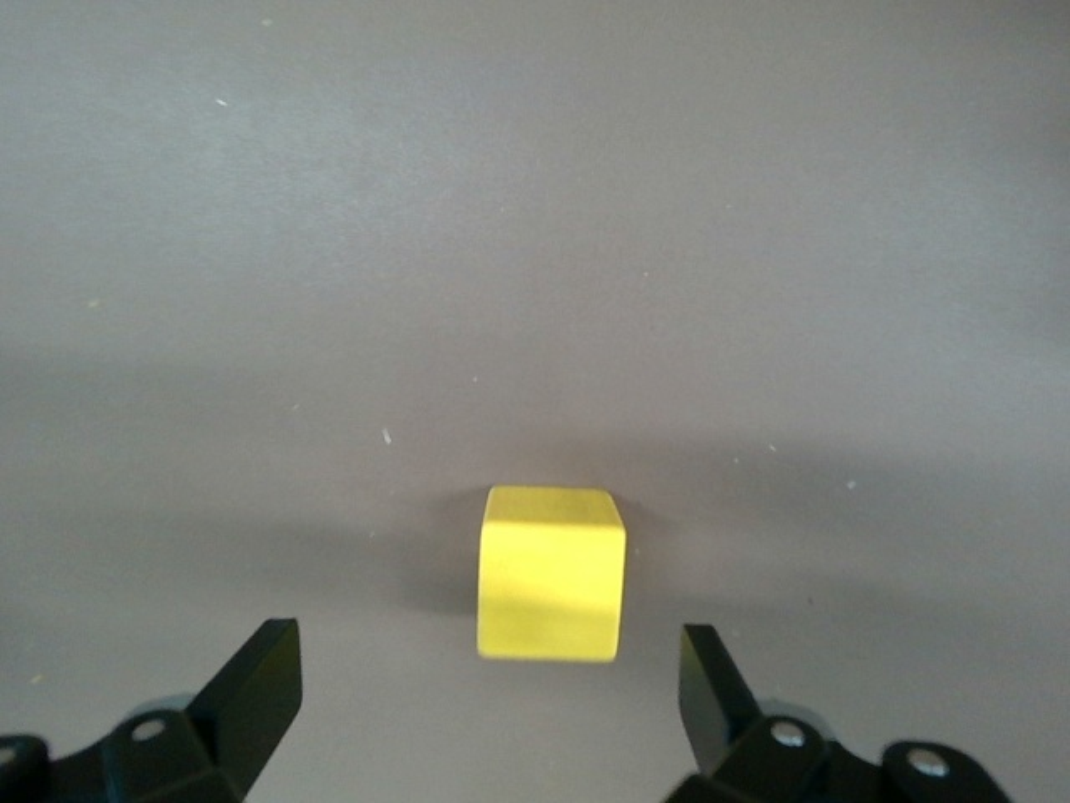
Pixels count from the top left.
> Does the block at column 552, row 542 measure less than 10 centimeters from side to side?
yes
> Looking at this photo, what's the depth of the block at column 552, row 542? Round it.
Depth: 22 centimeters.
